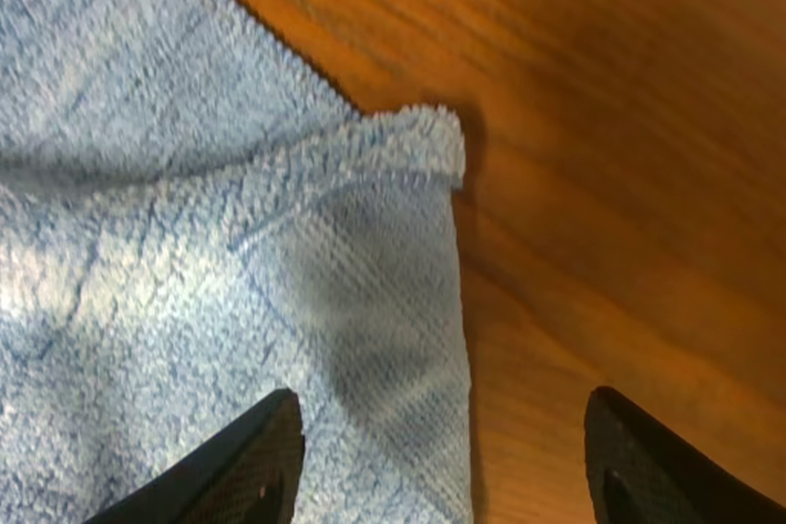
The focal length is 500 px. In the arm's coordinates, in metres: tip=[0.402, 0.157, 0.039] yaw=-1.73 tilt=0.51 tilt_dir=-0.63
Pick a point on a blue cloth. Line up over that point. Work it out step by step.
Blue cloth: pixel (204, 258)
Going straight down, the gripper lands at: (407, 388)
Offset right in the image ≈ -0.048 m
Offset up in the image ≈ 0.032 m
Image right, in the arm's axes = (cos(yaw), sin(yaw)) = (cos(-1.73), sin(-1.73)) = (-0.159, -0.987)
Image up, in the arm's axes = (-sin(yaw), cos(yaw)) = (0.987, -0.159)
Move = offset right × image right + offset up × image up = -0.048 × (-0.159, -0.987) + 0.032 × (0.987, -0.159) = (0.039, 0.042) m
Goal = tip + move = (0.402, 0.157) + (0.039, 0.042) = (0.441, 0.199) m
Length of the move = √(0.039² + 0.042²) = 0.057 m
Lined up already (within 0.02 m)? 0.057 ≥ 0.02, so no
